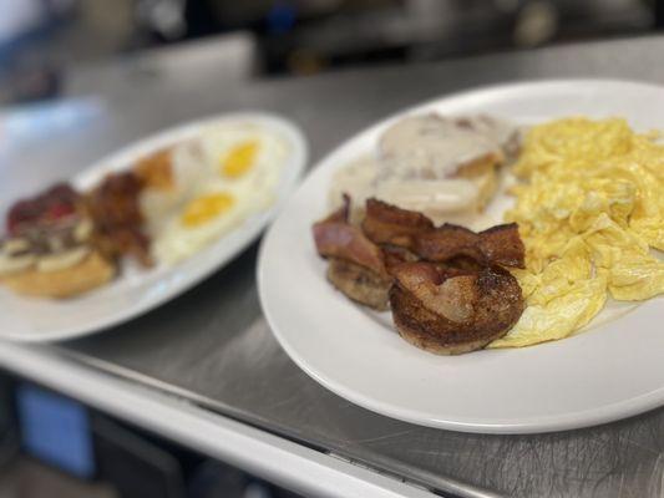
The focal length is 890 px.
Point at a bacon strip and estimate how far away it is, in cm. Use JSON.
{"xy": [442, 237], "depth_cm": 49.2}
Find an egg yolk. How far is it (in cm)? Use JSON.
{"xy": [206, 208], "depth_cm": 64.2}
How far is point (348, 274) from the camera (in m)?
0.504
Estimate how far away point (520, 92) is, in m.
0.608
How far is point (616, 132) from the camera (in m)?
0.512
